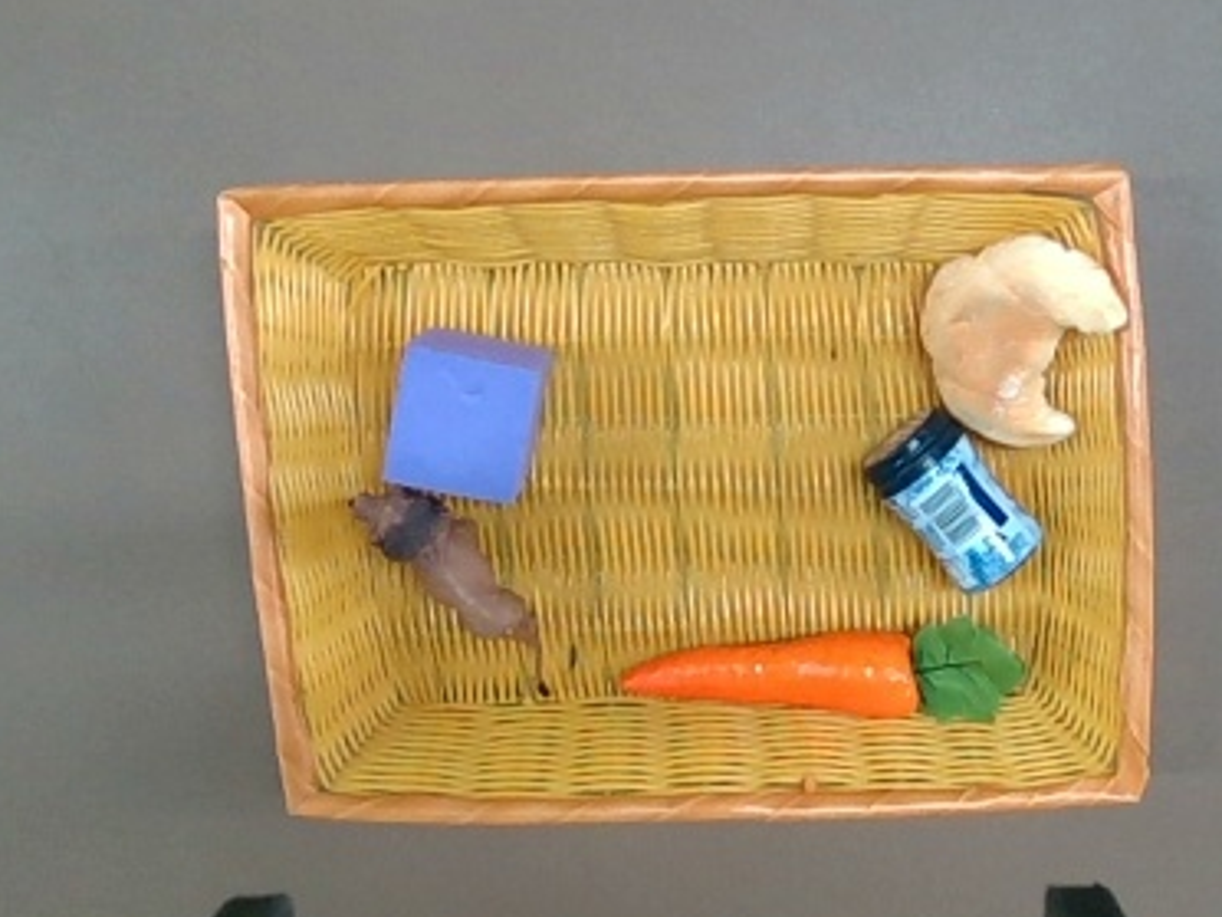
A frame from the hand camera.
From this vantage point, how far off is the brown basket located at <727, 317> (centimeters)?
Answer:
60.8cm.
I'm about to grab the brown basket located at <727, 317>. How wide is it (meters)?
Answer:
0.396m.
